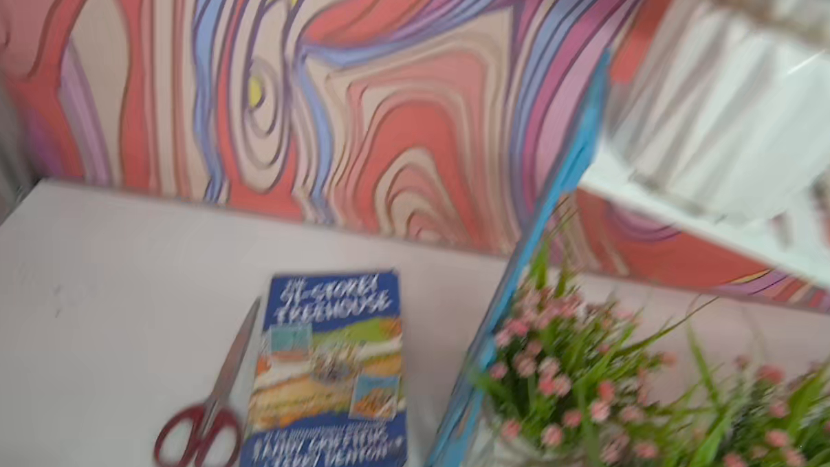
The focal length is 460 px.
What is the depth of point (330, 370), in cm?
40.8
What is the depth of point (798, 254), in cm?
20.4
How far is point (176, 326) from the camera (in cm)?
44.0
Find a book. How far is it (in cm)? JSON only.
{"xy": [326, 408], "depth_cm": 38.6}
